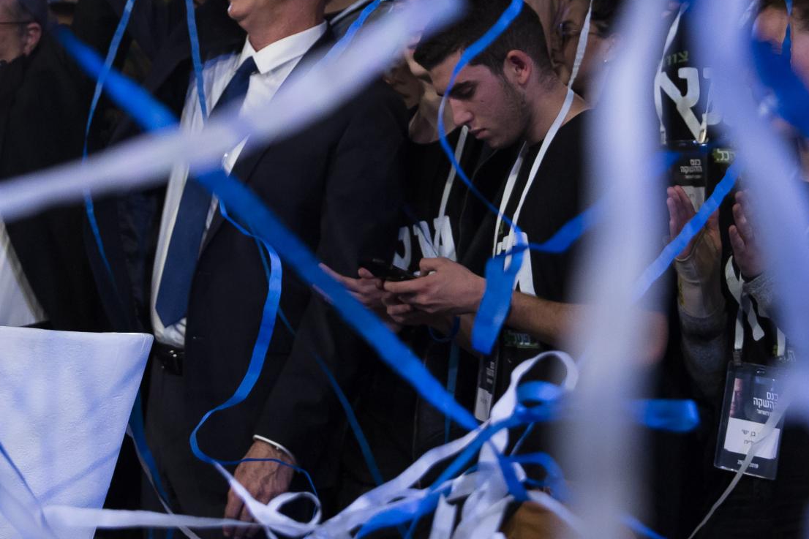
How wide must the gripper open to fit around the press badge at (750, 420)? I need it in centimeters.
8.6 cm.
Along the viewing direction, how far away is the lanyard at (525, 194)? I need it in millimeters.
3079 mm.
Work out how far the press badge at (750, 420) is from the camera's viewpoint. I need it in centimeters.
307.7 cm.
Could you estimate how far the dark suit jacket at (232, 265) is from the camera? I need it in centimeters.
347.6 cm.
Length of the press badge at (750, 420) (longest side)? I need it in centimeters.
15.6 cm.
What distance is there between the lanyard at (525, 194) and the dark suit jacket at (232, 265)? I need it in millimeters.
591 mm.
